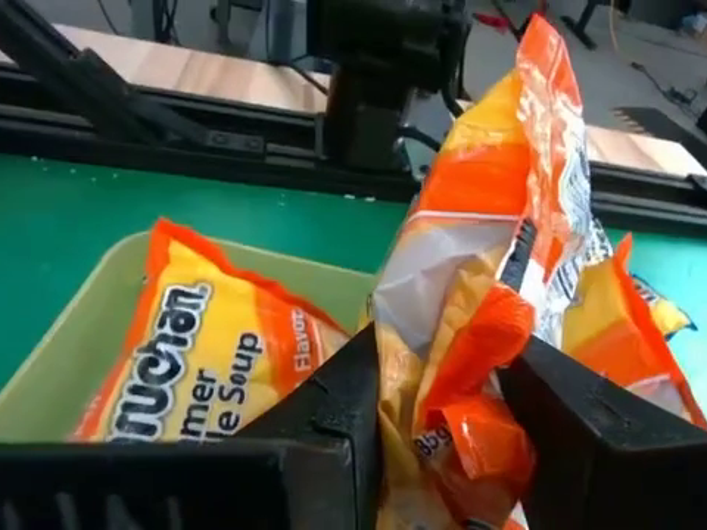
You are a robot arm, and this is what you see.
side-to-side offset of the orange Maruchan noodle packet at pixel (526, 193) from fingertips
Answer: 0.5 inches to the right
